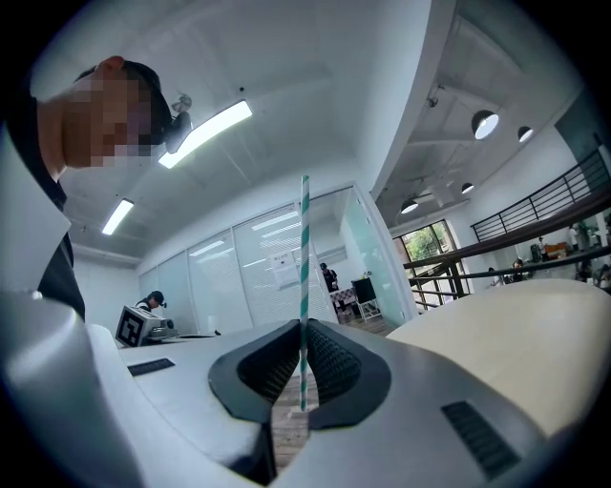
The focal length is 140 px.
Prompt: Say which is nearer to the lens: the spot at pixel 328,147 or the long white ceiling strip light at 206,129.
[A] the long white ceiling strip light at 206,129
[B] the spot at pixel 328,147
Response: [A] the long white ceiling strip light at 206,129

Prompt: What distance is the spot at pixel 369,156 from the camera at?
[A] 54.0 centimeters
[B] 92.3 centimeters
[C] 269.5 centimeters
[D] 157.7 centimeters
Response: [D] 157.7 centimeters

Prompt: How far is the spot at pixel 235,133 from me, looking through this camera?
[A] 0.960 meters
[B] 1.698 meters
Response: [B] 1.698 meters

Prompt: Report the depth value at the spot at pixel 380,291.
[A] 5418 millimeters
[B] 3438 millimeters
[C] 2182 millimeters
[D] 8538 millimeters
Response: [C] 2182 millimeters

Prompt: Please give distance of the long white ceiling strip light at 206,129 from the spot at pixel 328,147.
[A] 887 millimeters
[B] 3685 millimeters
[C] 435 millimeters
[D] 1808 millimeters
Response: [D] 1808 millimeters

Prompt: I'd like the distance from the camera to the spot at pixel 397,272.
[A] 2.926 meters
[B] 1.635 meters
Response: [B] 1.635 meters

